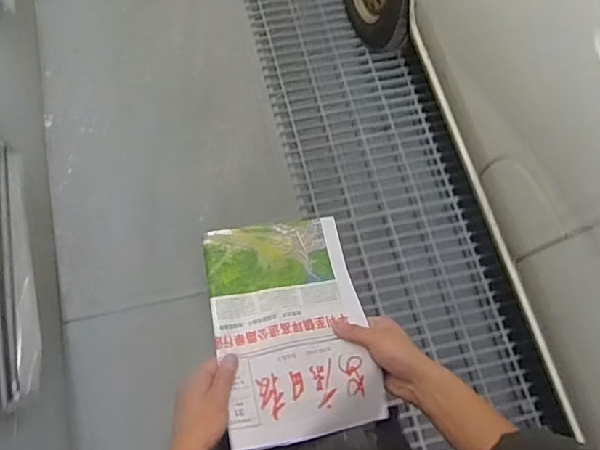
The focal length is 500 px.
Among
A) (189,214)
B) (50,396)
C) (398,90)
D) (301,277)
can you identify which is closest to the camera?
(301,277)

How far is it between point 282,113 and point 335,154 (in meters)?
0.238

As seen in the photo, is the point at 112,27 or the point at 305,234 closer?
the point at 305,234

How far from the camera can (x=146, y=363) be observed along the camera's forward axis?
149.5 centimetres

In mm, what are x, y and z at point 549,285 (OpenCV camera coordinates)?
(505, 121, 1104)

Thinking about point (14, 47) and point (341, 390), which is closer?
point (341, 390)

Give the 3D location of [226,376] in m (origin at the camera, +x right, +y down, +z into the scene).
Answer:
(-0.089, 0.178, 0.597)

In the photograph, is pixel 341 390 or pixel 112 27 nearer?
pixel 341 390

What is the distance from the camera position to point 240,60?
176.9 cm

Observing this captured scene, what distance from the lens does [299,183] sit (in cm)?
165.9

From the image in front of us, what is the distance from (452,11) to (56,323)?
1.346 metres

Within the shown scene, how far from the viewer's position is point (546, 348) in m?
1.205

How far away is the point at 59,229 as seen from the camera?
1.504 meters

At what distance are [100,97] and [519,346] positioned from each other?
1.576 meters

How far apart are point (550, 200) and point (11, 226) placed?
1160mm

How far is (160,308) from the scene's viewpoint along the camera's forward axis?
153.0cm

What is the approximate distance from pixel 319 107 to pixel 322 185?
11.19 inches

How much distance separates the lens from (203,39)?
71.30 inches

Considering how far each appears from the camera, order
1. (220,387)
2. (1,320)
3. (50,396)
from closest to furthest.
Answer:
(220,387)
(1,320)
(50,396)

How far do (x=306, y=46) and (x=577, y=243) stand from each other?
1.183m

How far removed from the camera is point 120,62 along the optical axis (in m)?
1.757

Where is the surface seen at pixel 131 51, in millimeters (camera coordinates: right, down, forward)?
(-630, -646, 1774)

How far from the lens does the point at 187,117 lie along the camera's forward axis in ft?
5.541
